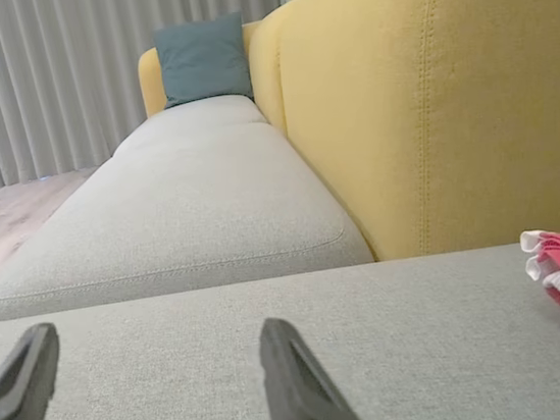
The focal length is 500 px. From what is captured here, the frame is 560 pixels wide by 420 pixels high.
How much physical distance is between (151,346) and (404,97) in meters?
0.387

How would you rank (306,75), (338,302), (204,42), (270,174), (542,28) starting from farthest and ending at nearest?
(204,42) > (306,75) > (270,174) > (542,28) > (338,302)

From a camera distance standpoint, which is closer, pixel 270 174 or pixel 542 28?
pixel 542 28

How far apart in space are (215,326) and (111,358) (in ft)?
0.272

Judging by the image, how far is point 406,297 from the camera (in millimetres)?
395

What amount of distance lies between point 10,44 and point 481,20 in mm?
3683

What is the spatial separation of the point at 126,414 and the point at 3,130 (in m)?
3.895

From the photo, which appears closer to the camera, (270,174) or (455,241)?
(455,241)

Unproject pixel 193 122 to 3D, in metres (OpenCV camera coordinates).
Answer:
(-0.305, -0.305, 1.818)

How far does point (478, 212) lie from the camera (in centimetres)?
59.9

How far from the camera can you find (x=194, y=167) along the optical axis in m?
1.025

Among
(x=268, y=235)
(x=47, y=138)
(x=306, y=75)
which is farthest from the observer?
(x=47, y=138)

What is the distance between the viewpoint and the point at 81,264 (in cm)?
65.7

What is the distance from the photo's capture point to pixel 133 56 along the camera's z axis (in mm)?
3580

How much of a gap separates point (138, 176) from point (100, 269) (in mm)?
445

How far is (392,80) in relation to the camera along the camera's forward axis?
0.610m

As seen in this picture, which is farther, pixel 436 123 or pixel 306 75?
pixel 306 75

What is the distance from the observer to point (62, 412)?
0.284m

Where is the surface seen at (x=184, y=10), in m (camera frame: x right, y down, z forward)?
(-0.651, -1.323, 3.554)

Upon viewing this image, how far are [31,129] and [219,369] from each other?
3.807 m

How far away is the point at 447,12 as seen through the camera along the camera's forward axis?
0.553m

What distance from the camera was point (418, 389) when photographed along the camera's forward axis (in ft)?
0.932

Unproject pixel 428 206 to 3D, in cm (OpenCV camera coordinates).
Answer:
(15.7, 0.0, 61.1)
